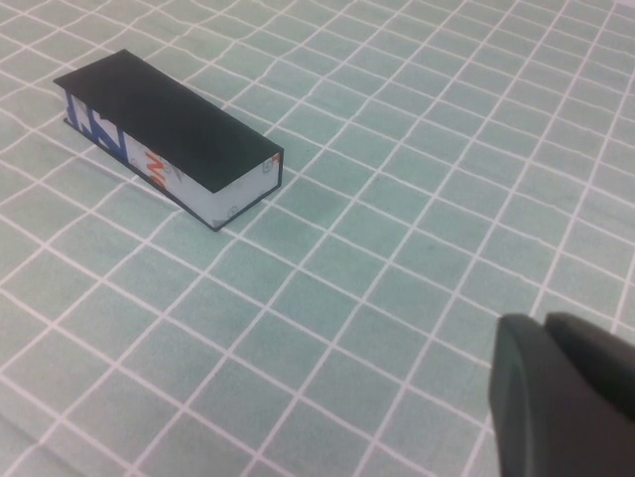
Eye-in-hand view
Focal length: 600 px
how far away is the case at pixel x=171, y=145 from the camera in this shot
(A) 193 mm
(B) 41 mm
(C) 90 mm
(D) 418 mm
(D)
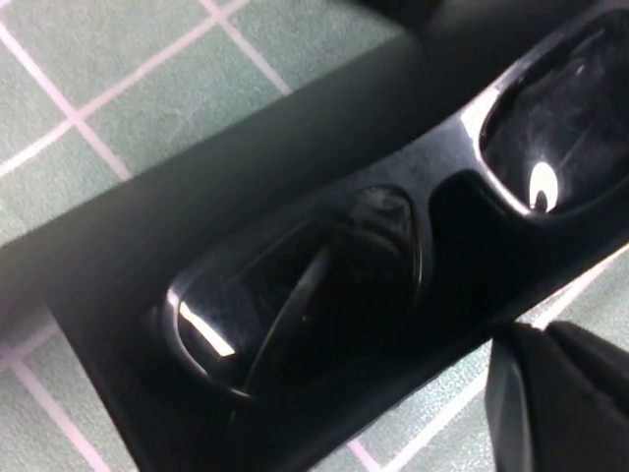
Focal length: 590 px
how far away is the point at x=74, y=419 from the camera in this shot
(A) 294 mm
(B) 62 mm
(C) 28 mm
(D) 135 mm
(D)
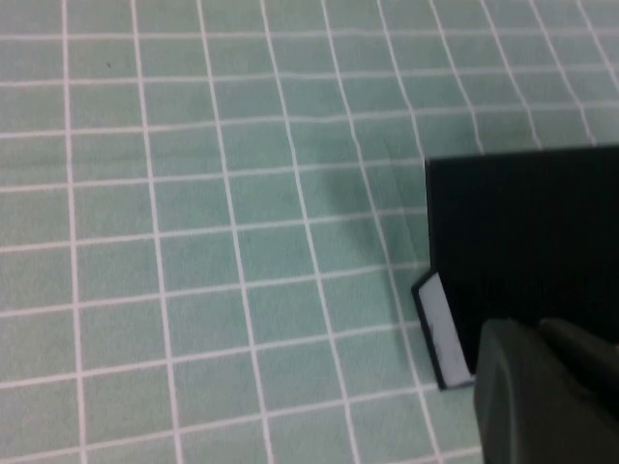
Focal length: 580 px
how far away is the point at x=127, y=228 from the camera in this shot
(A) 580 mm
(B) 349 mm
(B)
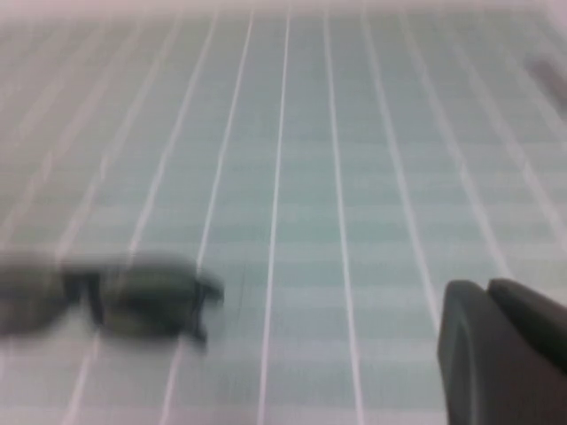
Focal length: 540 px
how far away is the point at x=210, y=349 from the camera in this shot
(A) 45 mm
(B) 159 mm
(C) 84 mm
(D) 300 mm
(D)
